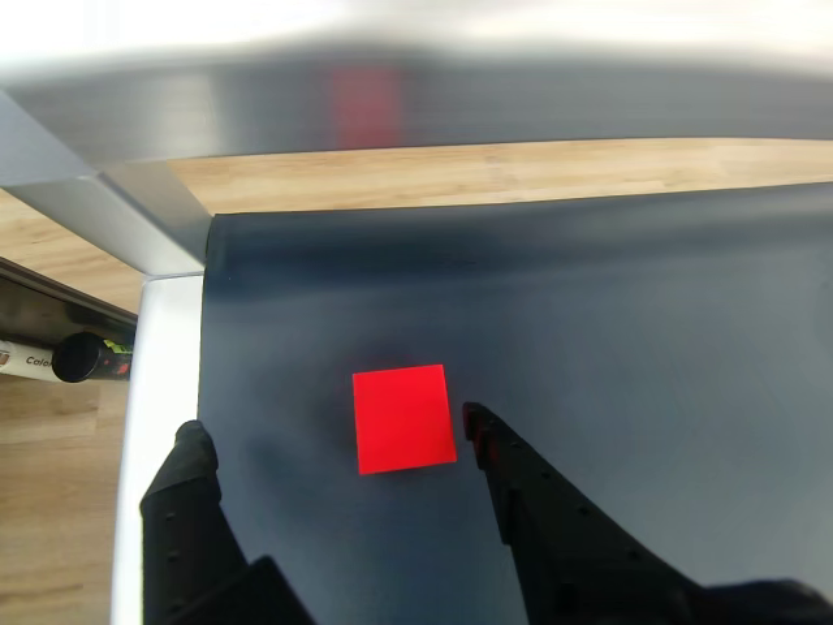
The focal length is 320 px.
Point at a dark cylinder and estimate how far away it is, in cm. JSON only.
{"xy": [85, 357], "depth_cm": 69.5}
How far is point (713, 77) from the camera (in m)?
0.08
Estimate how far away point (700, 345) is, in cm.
14.8
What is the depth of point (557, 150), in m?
1.12
